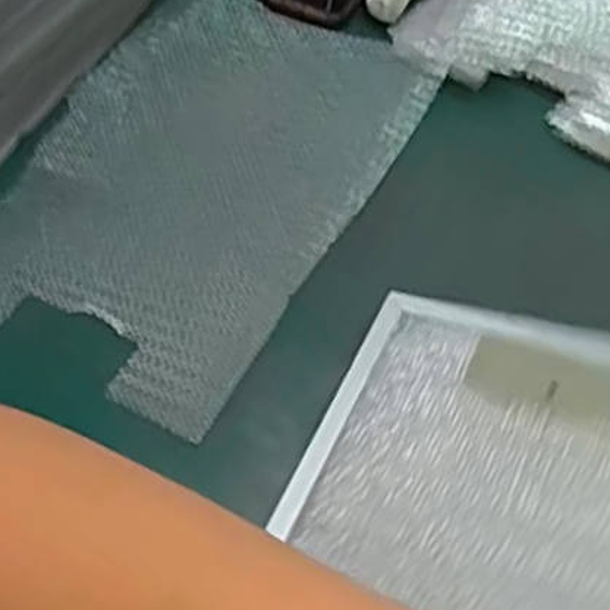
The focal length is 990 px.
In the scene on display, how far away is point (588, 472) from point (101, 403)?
0.255 m

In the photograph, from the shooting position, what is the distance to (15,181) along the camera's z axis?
2.028 feet

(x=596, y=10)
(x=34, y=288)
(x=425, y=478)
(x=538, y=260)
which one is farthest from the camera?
(x=596, y=10)

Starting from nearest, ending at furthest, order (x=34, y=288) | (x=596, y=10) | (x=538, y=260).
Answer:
1. (x=34, y=288)
2. (x=538, y=260)
3. (x=596, y=10)

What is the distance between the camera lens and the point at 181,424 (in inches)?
20.53

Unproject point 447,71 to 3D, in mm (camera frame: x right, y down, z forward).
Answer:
(92, -152, 681)

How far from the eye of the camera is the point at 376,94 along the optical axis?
2.185 feet

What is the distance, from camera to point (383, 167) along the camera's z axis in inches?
25.00

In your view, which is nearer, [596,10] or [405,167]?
[405,167]

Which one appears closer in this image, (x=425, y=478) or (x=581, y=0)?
(x=425, y=478)

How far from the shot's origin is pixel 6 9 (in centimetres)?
58.7

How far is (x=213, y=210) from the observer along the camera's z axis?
605mm

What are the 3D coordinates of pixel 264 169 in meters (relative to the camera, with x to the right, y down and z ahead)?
(-0.026, -0.083, 0.626)

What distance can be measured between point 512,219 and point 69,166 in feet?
0.917

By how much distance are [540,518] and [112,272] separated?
0.275 meters

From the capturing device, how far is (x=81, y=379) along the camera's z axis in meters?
0.538

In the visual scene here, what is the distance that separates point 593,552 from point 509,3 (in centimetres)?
39.7

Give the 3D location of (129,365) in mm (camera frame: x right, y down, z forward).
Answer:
(-98, 34, 544)

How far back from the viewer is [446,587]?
1.530 feet

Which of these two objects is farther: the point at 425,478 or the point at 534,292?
the point at 534,292

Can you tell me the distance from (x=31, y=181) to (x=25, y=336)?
114 mm

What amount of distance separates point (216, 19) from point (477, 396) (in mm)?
336

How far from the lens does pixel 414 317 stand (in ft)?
1.893
